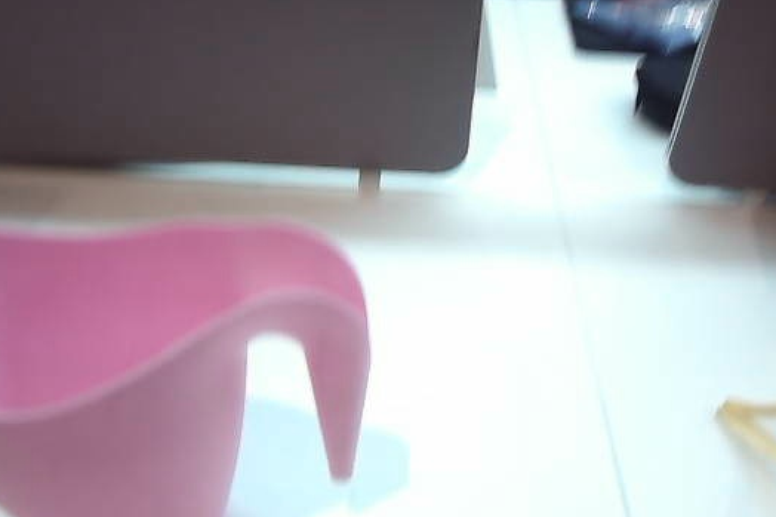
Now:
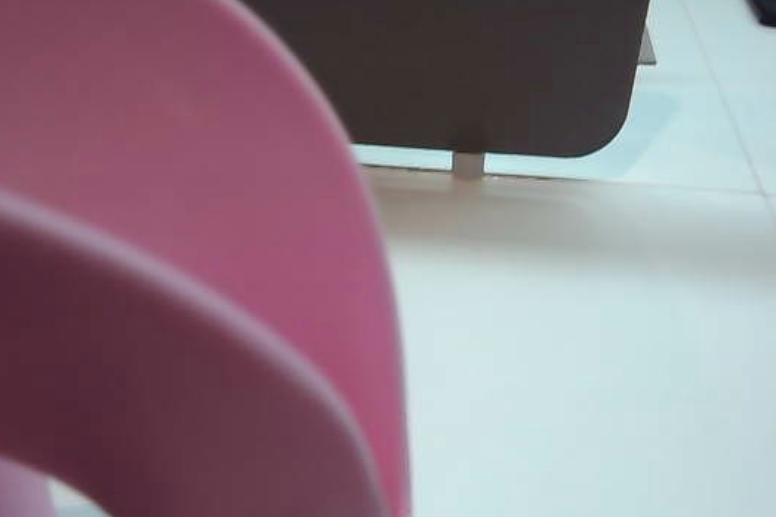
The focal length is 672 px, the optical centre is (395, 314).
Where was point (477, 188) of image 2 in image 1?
[376, 197]
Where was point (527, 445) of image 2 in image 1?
[412, 356]
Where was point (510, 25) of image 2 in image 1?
[391, 95]
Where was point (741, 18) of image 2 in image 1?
[564, 41]
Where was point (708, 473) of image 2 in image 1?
[505, 362]
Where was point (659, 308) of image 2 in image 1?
[487, 275]
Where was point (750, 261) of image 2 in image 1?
[542, 242]
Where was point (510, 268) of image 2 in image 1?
[399, 254]
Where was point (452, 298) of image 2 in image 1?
[365, 275]
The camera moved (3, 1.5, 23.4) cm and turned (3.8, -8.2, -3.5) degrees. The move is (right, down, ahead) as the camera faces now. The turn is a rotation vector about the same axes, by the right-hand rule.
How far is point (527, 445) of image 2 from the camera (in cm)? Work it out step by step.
Match in image 1: (412, 356)
Lens distortion: small
Without the rotation = (412, 356) rotated by (-3.8, 8.2, 3.5) degrees = (506, 406)
Shift in y = 406 - 445 = -39 px
Pixels from centre = 406 - 314 = 92 px
Depth = (focal length × move down - pixels from centre × move ahead) / shift = (672 × 1.5 - 92 × 23.4) / (-39) = (1008 - 2152.8) / (-39) = -1144.8 / (-39) = 29.4 cm
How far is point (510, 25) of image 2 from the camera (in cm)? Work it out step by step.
Match in image 1: (391, 95)
Lens distortion: small
Without the rotation = (391, 95) rotated by (-3.8, 8.2, 3.5) degrees = (499, 144)
Shift in y = 144 - 25 = 119 px
Pixels from centre = 144 - 314 = -170 px
Depth = (focal length × move down - pixels from centre × move ahead) / shift = (672 × 1.5 - (-170) × 23.4) / 119 = (1008 - (-3978)) / 119 = 4986 / 119 = 41.9 cm
